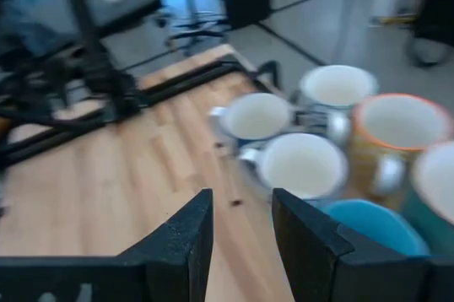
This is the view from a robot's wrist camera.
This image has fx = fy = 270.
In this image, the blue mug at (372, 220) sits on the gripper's right.
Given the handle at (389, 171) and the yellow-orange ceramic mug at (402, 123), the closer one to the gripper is the handle.
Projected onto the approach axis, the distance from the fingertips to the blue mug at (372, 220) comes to 10.5 cm.
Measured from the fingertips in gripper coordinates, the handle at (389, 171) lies 15.4 cm right, 5.4 cm down and 14.2 cm forward.
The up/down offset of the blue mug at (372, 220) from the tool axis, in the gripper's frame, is 8.4 cm down.
